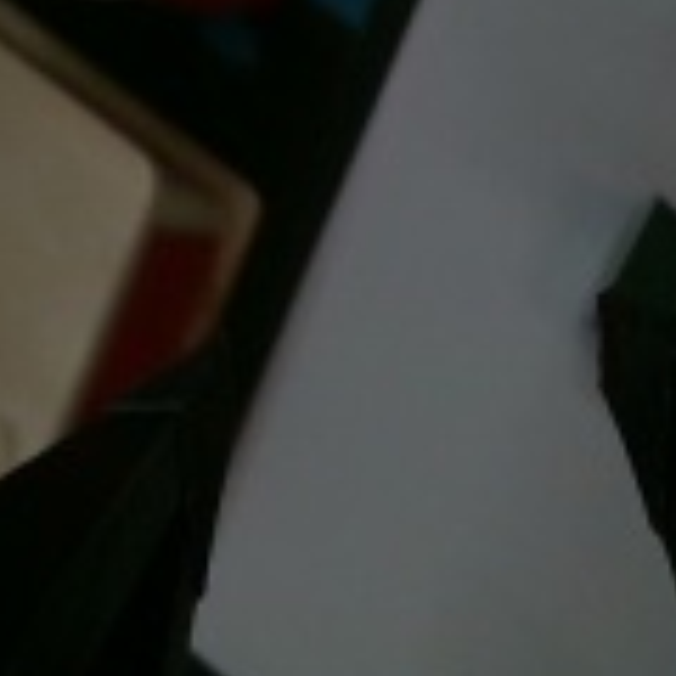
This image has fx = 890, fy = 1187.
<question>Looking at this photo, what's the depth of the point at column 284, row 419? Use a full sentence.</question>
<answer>From where the picture was taken, the point at column 284, row 419 is about 32.3 centimetres away.</answer>
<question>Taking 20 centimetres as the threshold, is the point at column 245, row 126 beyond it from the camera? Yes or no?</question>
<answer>yes</answer>
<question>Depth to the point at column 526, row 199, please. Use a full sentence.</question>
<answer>In this image, the depth of the point at column 526, row 199 is roughly 29.8 centimetres.</answer>
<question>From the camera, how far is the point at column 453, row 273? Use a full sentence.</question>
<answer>Relative to the camera, the point at column 453, row 273 sits at a depth of 30.6 centimetres.</answer>
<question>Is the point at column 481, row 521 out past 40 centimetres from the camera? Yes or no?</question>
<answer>no</answer>
